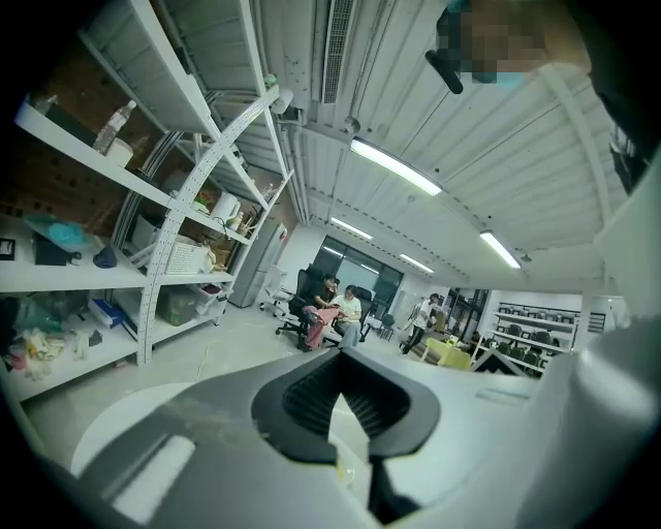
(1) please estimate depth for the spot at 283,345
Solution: ~175.1 centimeters.
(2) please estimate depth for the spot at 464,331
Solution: ~494.9 centimeters.
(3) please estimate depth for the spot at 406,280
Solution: ~487.8 centimeters.
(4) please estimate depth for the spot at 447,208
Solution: ~188.8 centimeters.
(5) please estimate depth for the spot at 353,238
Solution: ~477.4 centimeters.
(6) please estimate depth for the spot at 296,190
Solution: ~309.5 centimeters.
